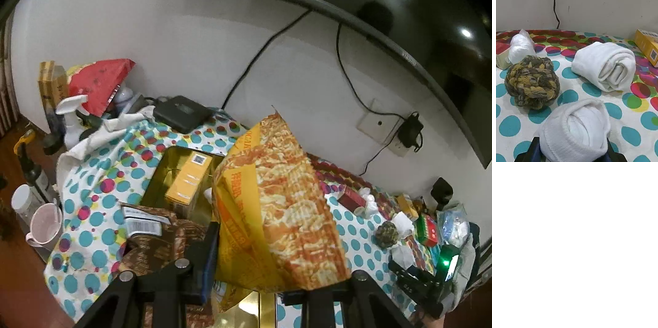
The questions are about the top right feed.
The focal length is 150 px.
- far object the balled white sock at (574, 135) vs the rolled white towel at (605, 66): The rolled white towel.
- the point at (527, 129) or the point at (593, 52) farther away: The point at (593, 52).
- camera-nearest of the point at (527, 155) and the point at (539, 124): The point at (527, 155).
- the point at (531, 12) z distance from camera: 0.284 m.
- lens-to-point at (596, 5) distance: 0.259 m.
